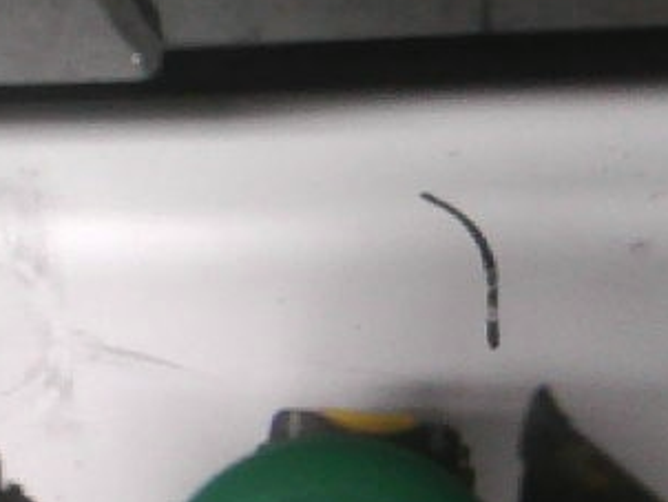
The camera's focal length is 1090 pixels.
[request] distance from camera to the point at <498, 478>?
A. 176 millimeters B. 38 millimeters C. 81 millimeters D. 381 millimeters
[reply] A
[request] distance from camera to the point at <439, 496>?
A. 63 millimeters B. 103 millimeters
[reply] B
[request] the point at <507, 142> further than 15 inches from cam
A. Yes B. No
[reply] B
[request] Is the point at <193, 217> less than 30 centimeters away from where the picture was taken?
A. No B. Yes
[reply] B
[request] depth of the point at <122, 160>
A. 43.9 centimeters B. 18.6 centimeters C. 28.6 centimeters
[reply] B
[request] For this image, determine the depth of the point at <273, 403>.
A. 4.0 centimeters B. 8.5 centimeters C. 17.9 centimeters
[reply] C
